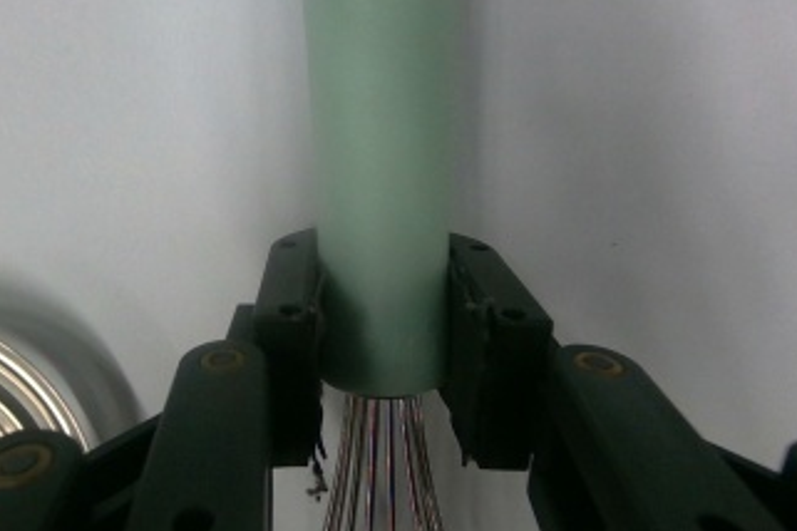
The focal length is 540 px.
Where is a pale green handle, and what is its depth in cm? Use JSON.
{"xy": [381, 1], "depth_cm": 7.3}
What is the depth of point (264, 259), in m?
0.111
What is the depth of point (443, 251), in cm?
8.5
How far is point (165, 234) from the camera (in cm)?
11.2
